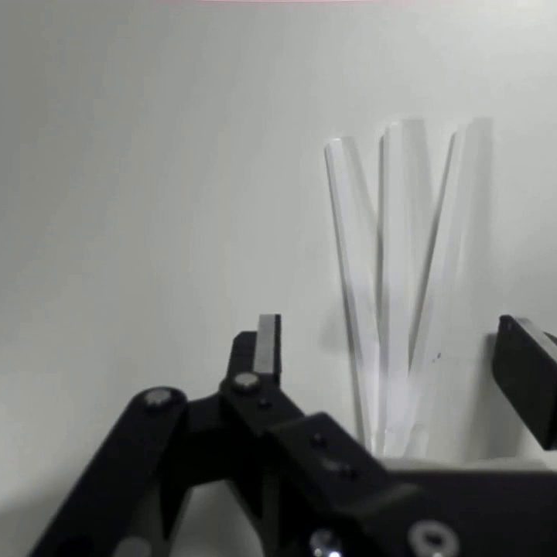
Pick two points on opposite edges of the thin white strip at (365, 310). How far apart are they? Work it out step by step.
Actual size ~ 9.7 cm
Edges: (344, 137), (381, 429)
Size in the image = sqrt((381 - 344)**2 + (429 - 137)**2) = 294 px
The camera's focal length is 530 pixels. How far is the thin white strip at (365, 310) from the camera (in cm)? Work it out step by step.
Depth = focal length * actual size / size in the image = 530 * 9.7 / 294 = 17.5 cm
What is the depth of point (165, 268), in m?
0.188
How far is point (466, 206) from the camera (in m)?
0.170
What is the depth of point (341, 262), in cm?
17.7
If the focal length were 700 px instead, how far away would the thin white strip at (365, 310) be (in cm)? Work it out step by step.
Depth = focal length * actual size / size in the image = 700 * 9.7 / 294 = 23.1 cm
